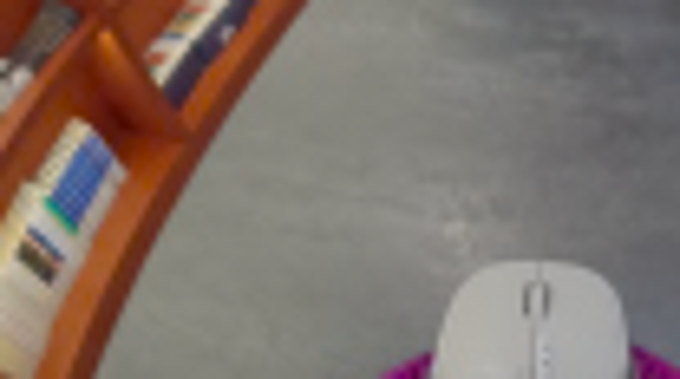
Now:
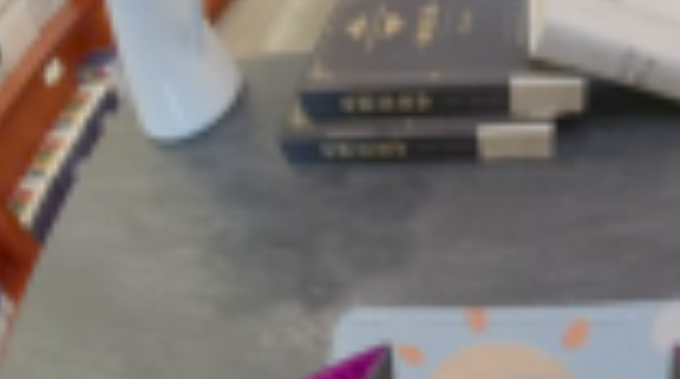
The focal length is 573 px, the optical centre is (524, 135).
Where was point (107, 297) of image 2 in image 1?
[413, 108]
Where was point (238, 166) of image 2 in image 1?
out of view
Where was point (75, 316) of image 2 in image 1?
[348, 134]
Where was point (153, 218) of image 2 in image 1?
[480, 20]
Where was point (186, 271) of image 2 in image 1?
[553, 80]
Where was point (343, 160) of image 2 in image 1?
out of view
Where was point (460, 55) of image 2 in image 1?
out of view
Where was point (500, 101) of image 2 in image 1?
out of view
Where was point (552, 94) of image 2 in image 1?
out of view
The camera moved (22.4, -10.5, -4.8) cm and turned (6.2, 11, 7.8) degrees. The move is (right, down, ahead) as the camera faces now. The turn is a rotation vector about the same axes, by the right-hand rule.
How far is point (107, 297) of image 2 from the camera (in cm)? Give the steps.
Same point in image 1: (413, 108)
Lens distortion: too large to triangulate
Depth by eye ≈ 37.6 cm
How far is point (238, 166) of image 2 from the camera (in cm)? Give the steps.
Same point in image 1: out of view, so can't triangulate
Depth by eye ≈ 48.4 cm
